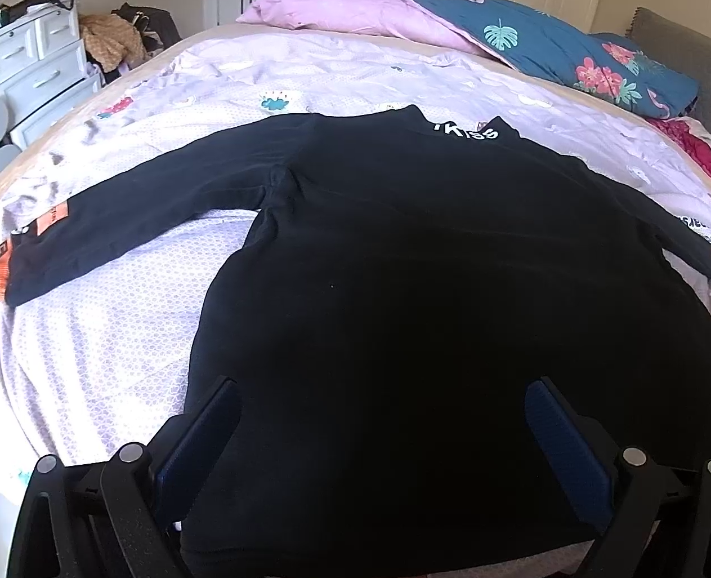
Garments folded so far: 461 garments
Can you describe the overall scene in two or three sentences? A black long-sleeved top is spread out flat on a bed covered with a pale patterned sheet, with gripper jaws visible at both lower corners. Pink and dark teal floral bedding lies at the far side of the bed. A white set of drawers stands in the background on the left.
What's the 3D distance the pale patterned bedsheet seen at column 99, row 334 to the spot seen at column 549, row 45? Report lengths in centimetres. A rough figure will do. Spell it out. one hundred twenty-eight centimetres
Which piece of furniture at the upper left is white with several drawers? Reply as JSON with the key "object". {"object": "chest of drawers"}
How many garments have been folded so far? So far, 461 garments have been folded.
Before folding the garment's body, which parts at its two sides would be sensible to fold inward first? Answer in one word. Sleeves
